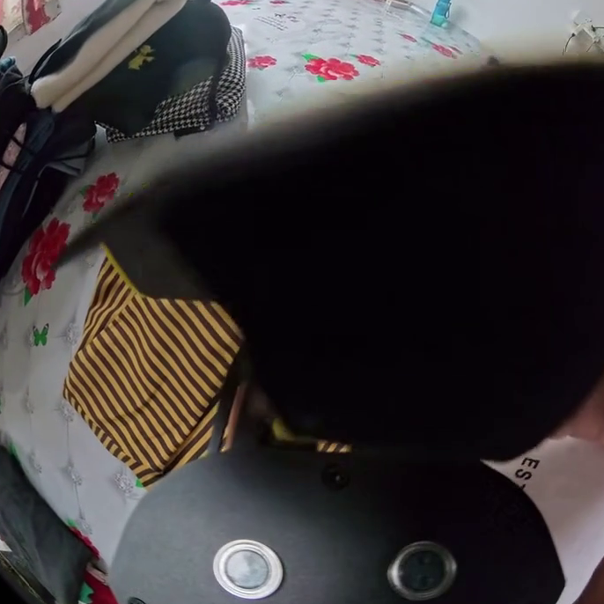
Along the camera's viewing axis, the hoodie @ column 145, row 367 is 28 cm out.
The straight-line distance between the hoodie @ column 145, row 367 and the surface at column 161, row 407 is 5 cm.
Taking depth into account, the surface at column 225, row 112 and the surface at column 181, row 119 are 9 cm apart.
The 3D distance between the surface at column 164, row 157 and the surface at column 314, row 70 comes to 41 cm.
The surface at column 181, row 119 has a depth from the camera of 35 cm.
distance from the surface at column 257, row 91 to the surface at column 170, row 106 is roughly 19 cm
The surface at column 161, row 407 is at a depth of 28 cm.
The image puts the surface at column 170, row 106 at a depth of 32 cm.
